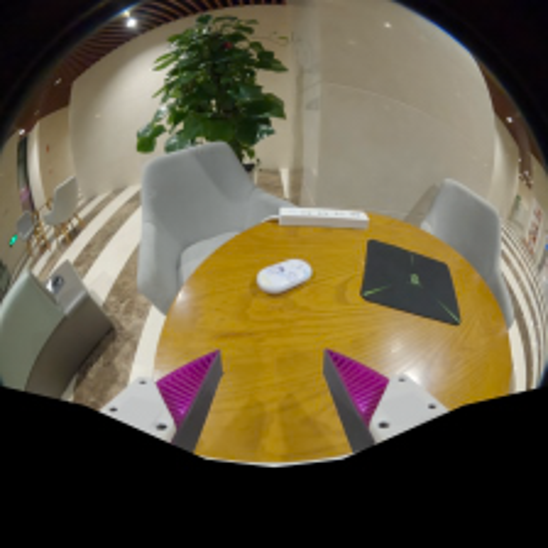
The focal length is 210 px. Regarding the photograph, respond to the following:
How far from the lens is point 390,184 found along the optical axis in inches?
35.51

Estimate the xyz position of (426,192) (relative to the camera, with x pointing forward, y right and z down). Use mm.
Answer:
(910, 860, -458)

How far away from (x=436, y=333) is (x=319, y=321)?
0.233 meters

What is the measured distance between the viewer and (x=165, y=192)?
83.1 centimetres

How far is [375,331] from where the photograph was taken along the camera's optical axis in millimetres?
312

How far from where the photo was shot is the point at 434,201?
828 mm

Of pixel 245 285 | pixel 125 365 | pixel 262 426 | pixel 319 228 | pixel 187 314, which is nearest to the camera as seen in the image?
pixel 262 426

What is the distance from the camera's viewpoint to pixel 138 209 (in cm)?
232.5

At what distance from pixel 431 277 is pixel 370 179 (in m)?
0.684

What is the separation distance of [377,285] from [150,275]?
623mm

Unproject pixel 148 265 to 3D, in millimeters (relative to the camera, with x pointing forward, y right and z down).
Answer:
(609, -410, -25)

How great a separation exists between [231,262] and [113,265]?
1.778 metres

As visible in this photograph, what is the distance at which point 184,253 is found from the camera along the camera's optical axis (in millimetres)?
940

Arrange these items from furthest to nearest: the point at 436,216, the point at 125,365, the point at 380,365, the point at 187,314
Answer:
the point at 125,365 > the point at 436,216 > the point at 187,314 > the point at 380,365

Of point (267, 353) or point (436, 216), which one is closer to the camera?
point (267, 353)

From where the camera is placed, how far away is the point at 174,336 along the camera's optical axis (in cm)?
30.6

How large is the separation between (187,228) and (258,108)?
83.1 centimetres

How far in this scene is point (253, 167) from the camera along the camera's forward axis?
5.390 ft

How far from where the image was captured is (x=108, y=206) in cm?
255.0

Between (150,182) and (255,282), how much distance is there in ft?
2.539

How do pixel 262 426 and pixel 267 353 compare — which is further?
pixel 267 353

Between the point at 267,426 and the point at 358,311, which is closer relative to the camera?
the point at 267,426

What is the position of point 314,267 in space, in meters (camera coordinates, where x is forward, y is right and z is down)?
(0.419, 0.079, -0.011)
